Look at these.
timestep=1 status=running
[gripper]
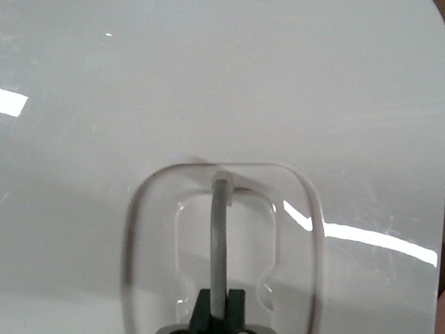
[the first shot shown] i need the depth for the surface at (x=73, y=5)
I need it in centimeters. 16.8 centimeters.
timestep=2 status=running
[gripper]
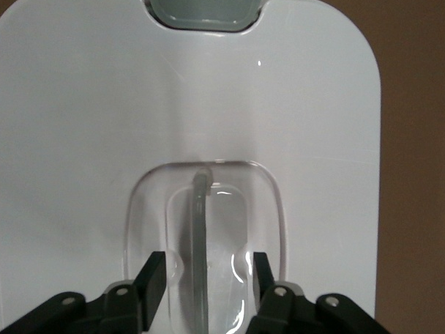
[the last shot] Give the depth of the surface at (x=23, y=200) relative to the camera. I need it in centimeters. 15.3 centimeters.
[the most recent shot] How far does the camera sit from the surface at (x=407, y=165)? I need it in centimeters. 36.4 centimeters.
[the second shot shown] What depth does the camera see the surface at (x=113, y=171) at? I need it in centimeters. 15.9 centimeters.
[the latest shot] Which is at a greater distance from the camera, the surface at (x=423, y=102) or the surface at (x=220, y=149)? The surface at (x=423, y=102).
